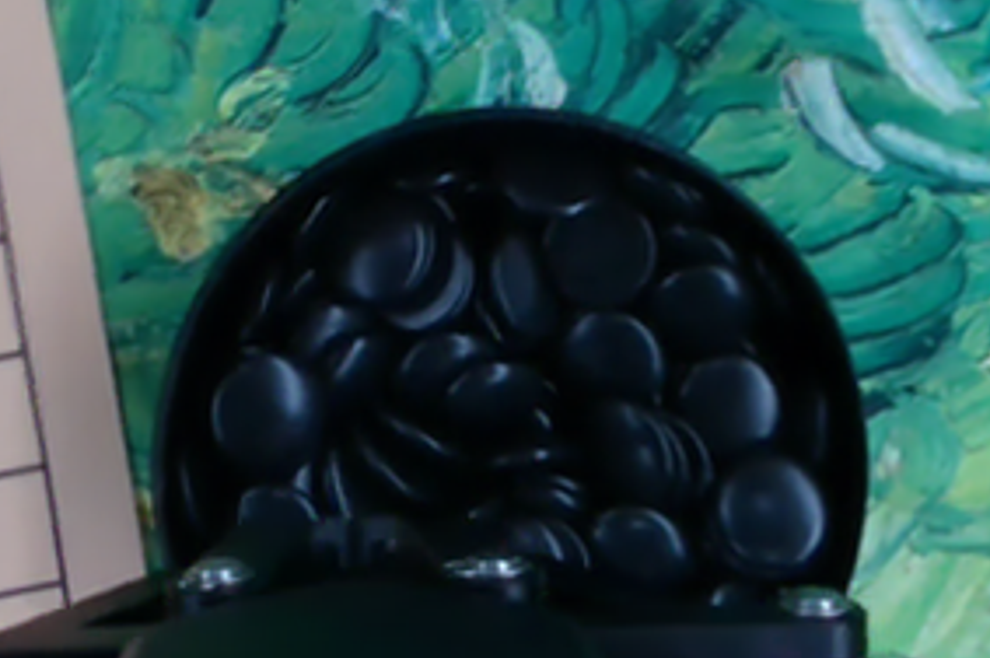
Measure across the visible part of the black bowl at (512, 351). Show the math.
True size ≈ 12.4 cm
Opposite edges: (186, 325), (852, 372)
Apparent size = √((852 − 186)² + (372 − 325)²) = 668 px
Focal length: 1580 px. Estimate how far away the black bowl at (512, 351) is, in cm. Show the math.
Depth = focal length × true size / apparent size = 1580 × 12.4 / 668 = 29.3 cm
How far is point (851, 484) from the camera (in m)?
0.29
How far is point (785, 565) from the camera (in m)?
0.29
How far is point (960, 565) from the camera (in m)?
0.34
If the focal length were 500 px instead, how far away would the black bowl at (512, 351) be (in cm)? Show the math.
Depth = focal length × true size / apparent size = 500 × 12.4 / 668 = 9.3 cm
